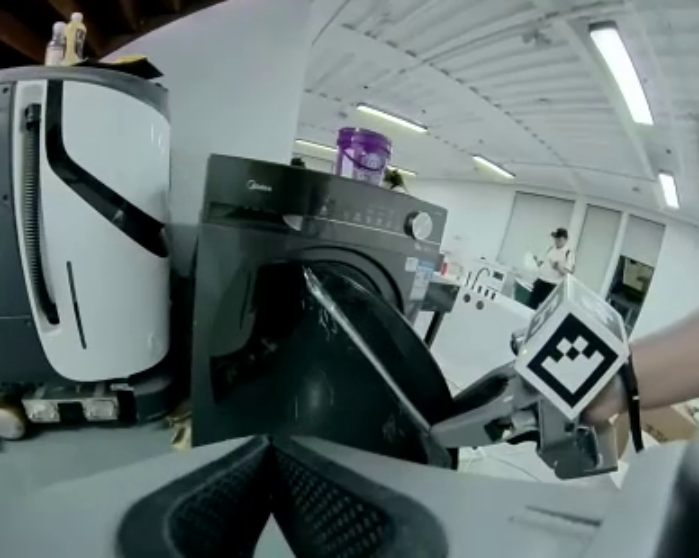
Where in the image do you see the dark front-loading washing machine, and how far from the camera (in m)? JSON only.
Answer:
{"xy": [312, 218], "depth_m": 0.549}

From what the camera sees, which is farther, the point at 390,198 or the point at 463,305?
the point at 463,305

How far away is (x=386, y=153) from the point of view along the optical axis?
2.622 ft

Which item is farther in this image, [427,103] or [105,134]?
[427,103]

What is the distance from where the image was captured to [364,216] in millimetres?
598

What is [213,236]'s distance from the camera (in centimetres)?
48.2

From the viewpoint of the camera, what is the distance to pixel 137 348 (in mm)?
581

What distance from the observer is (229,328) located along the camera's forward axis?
0.537 metres

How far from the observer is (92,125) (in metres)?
0.380

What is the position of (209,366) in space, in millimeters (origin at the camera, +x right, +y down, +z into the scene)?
(-317, 204, 551)

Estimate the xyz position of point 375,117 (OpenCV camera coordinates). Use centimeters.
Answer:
(54.0, -268.1, 440.6)

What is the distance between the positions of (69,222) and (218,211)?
357 mm

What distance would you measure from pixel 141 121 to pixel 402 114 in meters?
4.615

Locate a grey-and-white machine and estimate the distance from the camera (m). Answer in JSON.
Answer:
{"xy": [51, 245], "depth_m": 0.366}

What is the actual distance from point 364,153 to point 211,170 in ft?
1.507

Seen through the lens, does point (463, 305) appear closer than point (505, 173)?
Yes

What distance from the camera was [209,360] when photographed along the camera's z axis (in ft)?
1.795

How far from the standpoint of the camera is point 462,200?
637.9cm

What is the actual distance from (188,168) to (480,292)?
3065 millimetres
